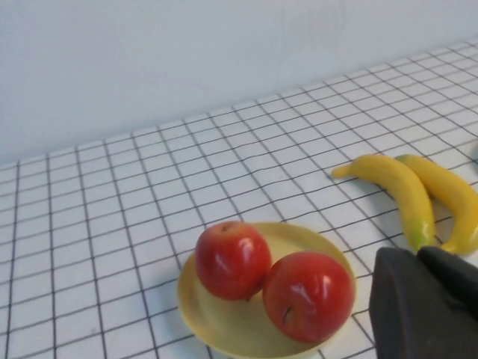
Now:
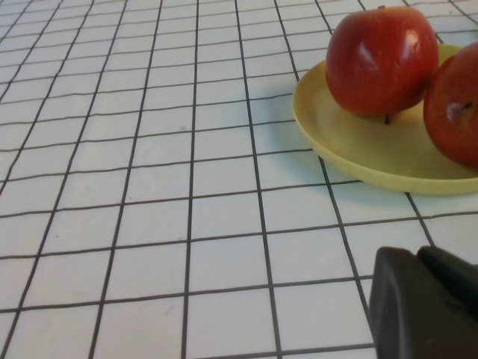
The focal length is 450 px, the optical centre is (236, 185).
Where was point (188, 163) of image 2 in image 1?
out of view
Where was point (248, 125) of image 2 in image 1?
[146, 317]
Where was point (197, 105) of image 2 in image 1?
[101, 303]
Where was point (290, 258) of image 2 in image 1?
out of view
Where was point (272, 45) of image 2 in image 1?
[154, 229]
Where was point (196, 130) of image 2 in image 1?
[104, 331]
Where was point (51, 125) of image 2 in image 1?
out of view
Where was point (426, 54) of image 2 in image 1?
[260, 258]
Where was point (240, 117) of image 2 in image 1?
[139, 309]
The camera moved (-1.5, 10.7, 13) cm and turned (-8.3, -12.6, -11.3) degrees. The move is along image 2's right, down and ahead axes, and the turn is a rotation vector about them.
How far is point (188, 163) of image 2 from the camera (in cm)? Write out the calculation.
Match in image 1: out of view, so can't triangulate
Depth: about 34.4 cm
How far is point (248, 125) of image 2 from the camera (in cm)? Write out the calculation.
Match in image 1: (146, 317)
Lens distortion: small
With the camera's turn undone = (146, 317) rotated by (8.3, 12.6, 11.3) degrees = (230, 237)
Shift in y = 237 - 125 = 112 px
Pixels from centre = 237 - 185 = 52 px
Depth = (focal length * move down - pixels from centre * move ahead) / shift = (450 * 10.7 - 52 * 13) / 112 = (4815 - 676) / 112 = 4139 / 112 = 37.0 cm
